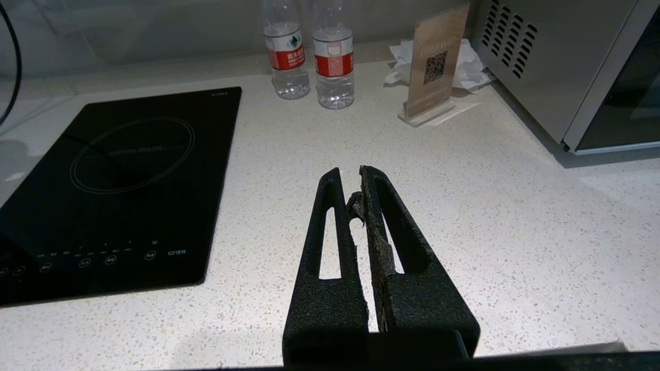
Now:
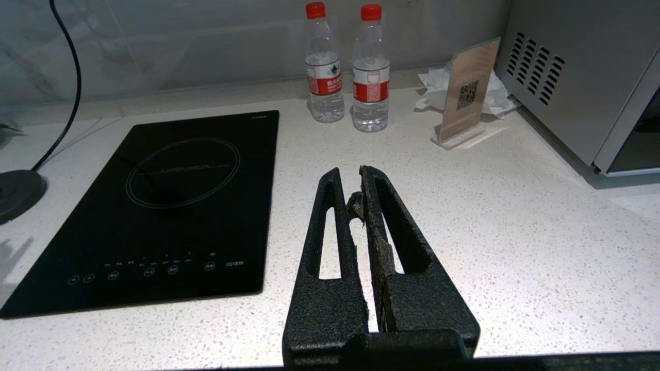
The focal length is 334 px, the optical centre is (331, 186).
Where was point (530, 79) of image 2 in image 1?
[504, 50]
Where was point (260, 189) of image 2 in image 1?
[212, 172]
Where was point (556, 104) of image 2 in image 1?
[528, 77]
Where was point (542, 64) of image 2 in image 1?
[515, 34]
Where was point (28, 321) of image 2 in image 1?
out of view
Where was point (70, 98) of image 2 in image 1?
[13, 75]
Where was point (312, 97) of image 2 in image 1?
[274, 72]
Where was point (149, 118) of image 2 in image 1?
[104, 97]
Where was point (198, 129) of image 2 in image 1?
[154, 108]
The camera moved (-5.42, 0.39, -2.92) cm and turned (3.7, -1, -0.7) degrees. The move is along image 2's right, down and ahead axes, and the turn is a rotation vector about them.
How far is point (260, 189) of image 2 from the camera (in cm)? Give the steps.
In image 1: (212, 172)
Lens distortion: small
Corrected for the turn = (212, 172) rotated by (-3.7, 1, 0.7) degrees = (219, 192)
Shift in x = 219 − 260 = -41 px
Pixels from centre = 219 − 331 = -112 px
Depth = (focal length × move right − pixels from centre × move ahead) / shift = (334 × (-5.42) − (-112) × (-2.92)) / (-41) = (-1810.28 − 327.04) / (-41) = -2137.32 / (-41) = 52.1 cm
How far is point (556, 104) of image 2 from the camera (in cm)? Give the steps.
In image 1: (528, 77)
Lens distortion: small
Corrected for the turn = (528, 77) rotated by (-3.7, 1, 0.7) degrees = (533, 102)
Shift in x = 533 − 556 = -23 px
Pixels from centre = 533 − 331 = 202 px
Depth = (focal length × move right − pixels from centre × move ahead) / shift = (334 × (-5.42) − 202 × (-2.92)) / (-23) = (-1810.28 − (-589.84)) / (-23) = -1220.44 / (-23) = 53.1 cm
